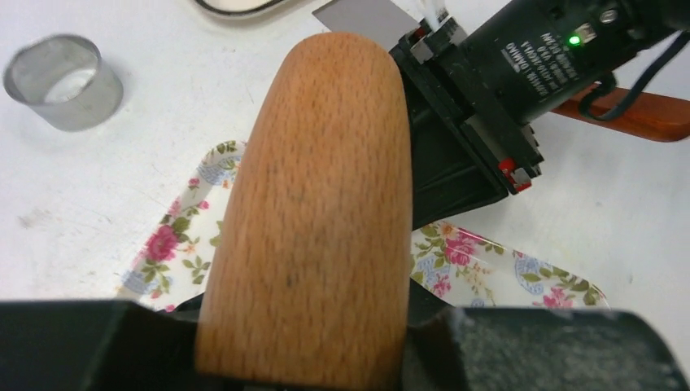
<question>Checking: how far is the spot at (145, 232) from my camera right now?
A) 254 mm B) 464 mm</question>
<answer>A</answer>
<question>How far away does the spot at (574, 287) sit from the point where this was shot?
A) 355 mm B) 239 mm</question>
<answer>B</answer>
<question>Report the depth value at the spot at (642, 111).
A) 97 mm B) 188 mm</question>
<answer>B</answer>
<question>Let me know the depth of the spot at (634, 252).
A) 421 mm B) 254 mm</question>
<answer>B</answer>
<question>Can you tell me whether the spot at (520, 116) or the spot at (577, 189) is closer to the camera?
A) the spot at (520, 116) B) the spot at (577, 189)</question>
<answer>A</answer>
